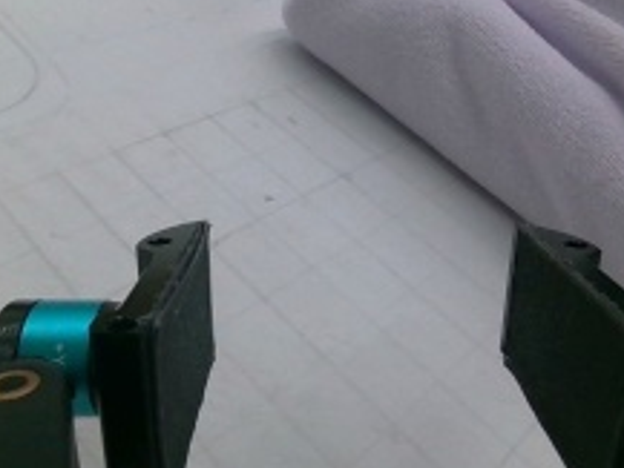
farther from lens, the towel at (x=579, y=81) or pixel (x=219, y=446)	towel at (x=579, y=81)
farther from lens, pixel (x=481, y=173) or pixel (x=150, y=394)	pixel (x=481, y=173)
farther from lens, pixel (x=582, y=403) or pixel (x=332, y=216)	pixel (x=332, y=216)
farther from lens, pixel (x=562, y=429) or pixel (x=493, y=300)	pixel (x=493, y=300)
